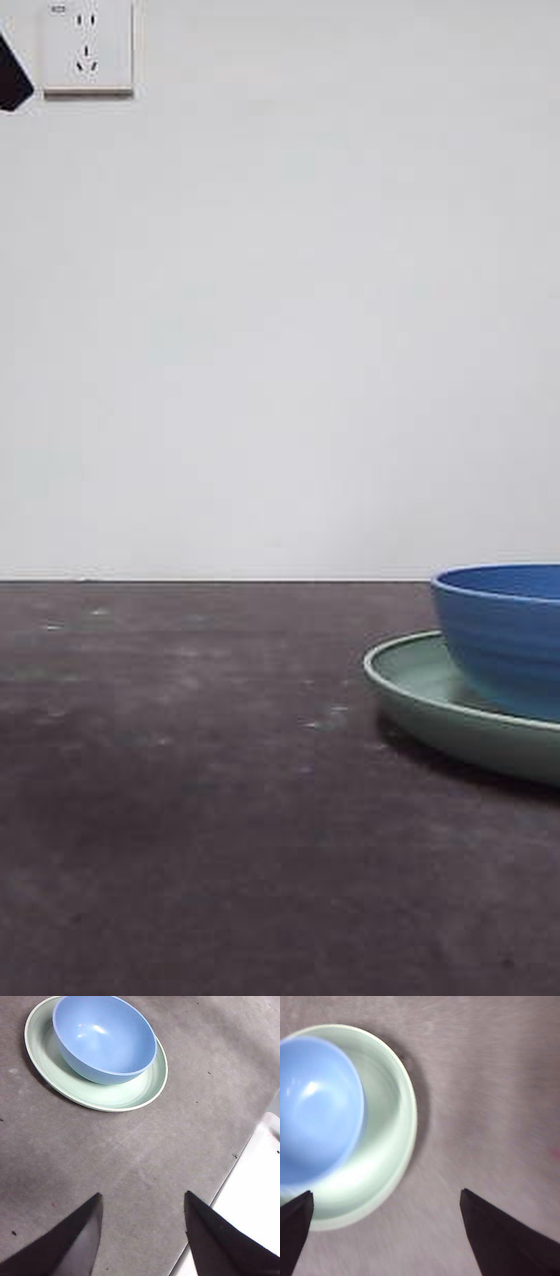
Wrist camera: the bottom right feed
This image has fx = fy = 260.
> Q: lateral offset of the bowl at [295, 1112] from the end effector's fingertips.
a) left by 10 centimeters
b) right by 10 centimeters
a
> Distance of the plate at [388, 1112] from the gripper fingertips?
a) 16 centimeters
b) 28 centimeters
a
